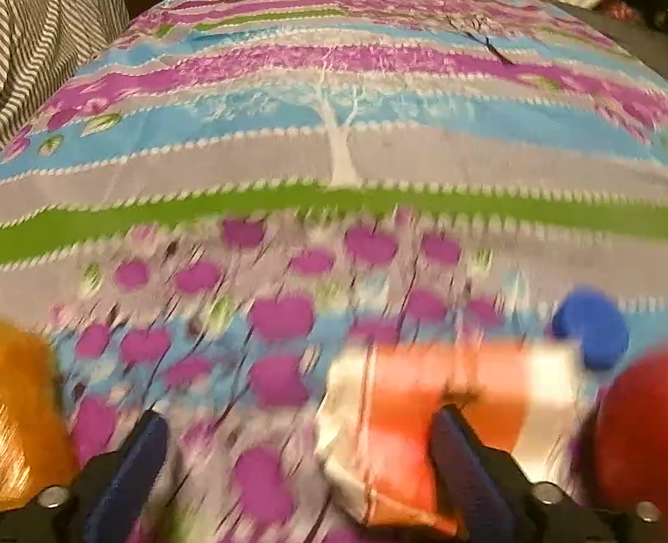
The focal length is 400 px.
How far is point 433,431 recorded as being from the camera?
0.10 meters

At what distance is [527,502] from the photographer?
0.07 meters

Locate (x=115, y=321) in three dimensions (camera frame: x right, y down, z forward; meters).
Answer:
(-0.098, 0.021, 0.156)

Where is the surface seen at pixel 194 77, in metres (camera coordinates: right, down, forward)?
(-0.130, -0.192, 0.333)

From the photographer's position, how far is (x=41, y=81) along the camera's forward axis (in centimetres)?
78.9

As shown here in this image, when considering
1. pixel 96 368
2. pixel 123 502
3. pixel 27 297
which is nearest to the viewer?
pixel 123 502

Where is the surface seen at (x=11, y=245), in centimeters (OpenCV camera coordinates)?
(-21.1, -2.4, 19.6)

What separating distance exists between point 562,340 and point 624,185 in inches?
6.85

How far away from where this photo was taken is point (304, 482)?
112mm

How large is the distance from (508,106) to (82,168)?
0.34m

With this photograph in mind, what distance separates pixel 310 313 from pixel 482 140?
0.18 metres

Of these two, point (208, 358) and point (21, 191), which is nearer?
point (208, 358)

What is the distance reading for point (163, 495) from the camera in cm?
10.8

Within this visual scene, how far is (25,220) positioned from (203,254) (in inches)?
6.21

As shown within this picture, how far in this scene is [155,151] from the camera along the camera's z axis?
0.25 meters

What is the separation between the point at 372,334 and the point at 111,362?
10.9 cm

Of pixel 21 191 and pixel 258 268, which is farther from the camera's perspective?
pixel 21 191

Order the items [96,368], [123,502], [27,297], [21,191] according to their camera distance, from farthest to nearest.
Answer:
[21,191], [27,297], [96,368], [123,502]

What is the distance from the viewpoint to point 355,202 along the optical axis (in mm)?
204

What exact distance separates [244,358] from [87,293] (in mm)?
95

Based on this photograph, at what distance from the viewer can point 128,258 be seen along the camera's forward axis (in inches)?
7.13

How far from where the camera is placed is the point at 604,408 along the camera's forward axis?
0.359 ft

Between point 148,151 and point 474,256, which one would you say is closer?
point 474,256
